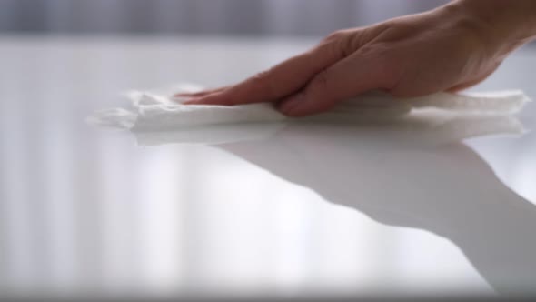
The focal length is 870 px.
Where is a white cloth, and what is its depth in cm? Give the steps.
Pixel: (347, 110)
Edge pixels: (93, 117), (529, 99)
Span in pixels = √((529 − 93)² + (117 − 99)²) = 436 px
True span ≈ 23.0 cm
Distance = focal length × true span ÷ span in pixels = 870 × 23.0 ÷ 436 = 45.9 cm
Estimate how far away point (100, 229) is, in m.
0.304
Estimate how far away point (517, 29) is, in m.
0.450
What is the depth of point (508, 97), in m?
0.483
